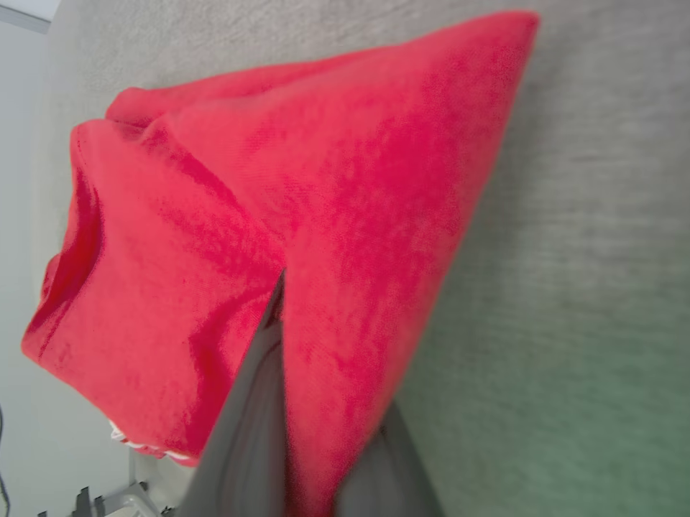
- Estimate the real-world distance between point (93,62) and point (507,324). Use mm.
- 342 millimeters
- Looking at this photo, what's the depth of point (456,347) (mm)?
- 97 millimeters
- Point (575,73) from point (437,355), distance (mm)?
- 73 millimeters
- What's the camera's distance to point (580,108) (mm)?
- 78 millimeters
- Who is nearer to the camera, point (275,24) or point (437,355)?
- point (437,355)
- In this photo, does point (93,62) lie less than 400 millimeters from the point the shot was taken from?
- yes
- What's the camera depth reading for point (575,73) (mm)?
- 78 millimeters
